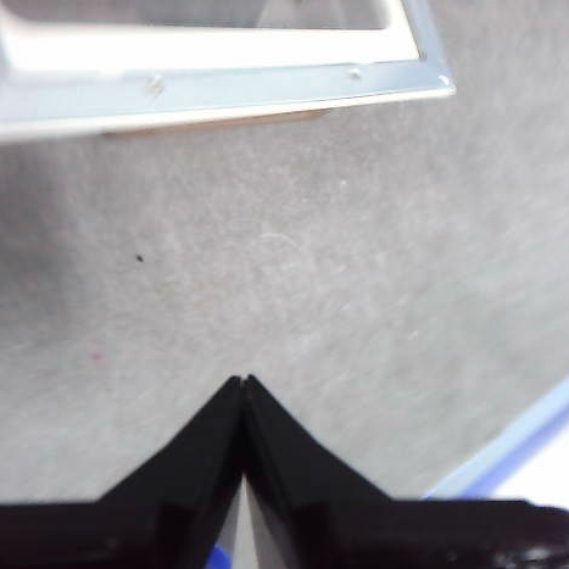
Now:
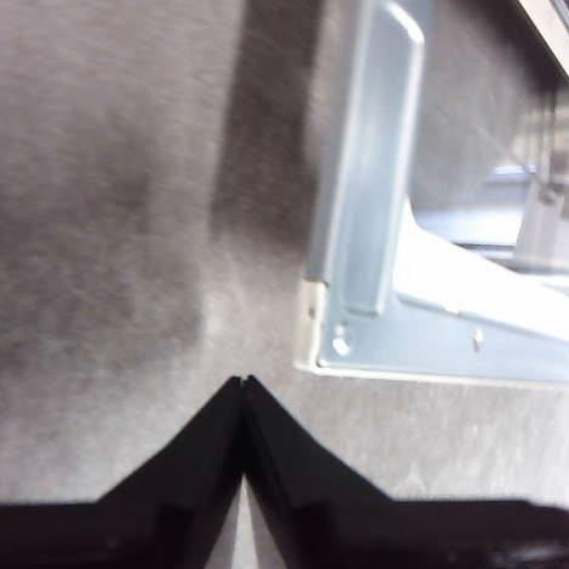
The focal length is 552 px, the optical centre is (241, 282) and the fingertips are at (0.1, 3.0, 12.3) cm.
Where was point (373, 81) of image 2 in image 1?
out of view
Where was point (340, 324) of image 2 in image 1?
out of view
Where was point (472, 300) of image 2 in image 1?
[139, 60]
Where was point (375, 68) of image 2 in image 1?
out of view
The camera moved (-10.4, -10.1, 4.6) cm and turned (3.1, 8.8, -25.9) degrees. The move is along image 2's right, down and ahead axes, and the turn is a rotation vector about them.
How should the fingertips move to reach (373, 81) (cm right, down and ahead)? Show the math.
Same point in image 1: out of view, so can't triangulate
Depth by eye ≈ 12.6 cm
Right of the camera = (x - centre x) * depth / focal length = (373 - 241) * 12.6 / 552 = 3.0 cm
Down from the camera = (y - centre y) * depth / focal length = (81 - 282) * 12.6 / 552 = -4.6 cm
From the fingertips = (right, down, depth) - fingertips = (3.0, -4.6, 12.6) - (0.1, 3.0, 12.3) = (2.9, -7.6, 0.3) cm
Would closing now pinch that exact spot? no
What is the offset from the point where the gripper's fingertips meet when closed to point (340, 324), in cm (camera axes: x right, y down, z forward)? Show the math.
Same point in image 1: out of view, so can't triangulate
Depth by eye ≈ 12.4 cm
Right of the camera = (x - centre x) * depth / focal length = (340 - 241) * 12.4 / 552 = 2.2 cm
Down from the camera = (y - centre y) * depth / focal length = (324 - 282) * 12.4 / 552 = 0.9 cm
From the fingertips = (right, down, depth) - fingertips = (2.2, 0.9, 12.4) - (0.1, 3.0, 12.3) = (2.1, -2.1, 0.1) cm
Would closing now pinch that exact spot? no
